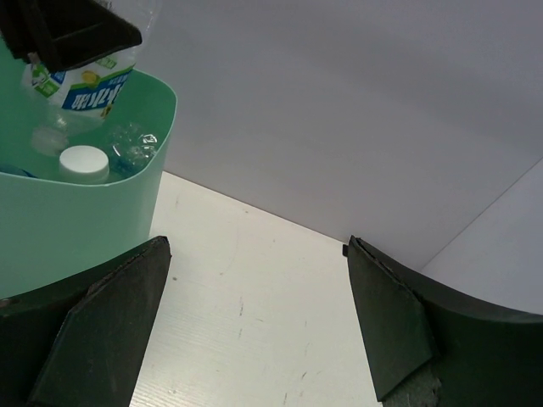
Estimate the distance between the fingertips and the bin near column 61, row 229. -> 8.2 inches.
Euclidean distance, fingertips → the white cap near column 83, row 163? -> 8.8 inches.
